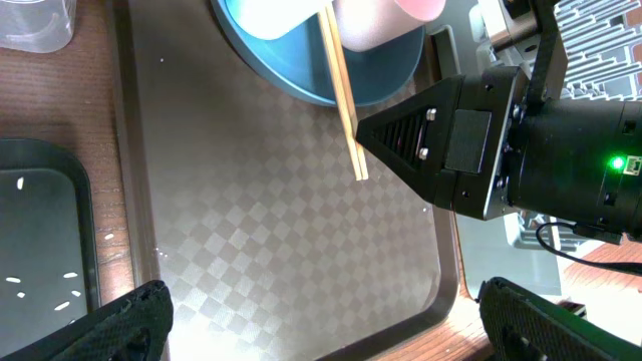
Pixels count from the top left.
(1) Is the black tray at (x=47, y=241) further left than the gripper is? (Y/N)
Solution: Y
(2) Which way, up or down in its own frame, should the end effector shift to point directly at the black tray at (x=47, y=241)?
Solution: It's down in the gripper's frame.
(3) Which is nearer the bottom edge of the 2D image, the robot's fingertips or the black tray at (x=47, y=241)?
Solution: The robot's fingertips are closer to the bottom edge than the black tray at (x=47, y=241).
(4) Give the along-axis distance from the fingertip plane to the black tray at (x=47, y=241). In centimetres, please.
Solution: Estimated 8.0 centimetres.
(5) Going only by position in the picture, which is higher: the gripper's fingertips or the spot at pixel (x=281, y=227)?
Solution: In the picture, the spot at pixel (x=281, y=227) appears higher than the gripper's fingertips.
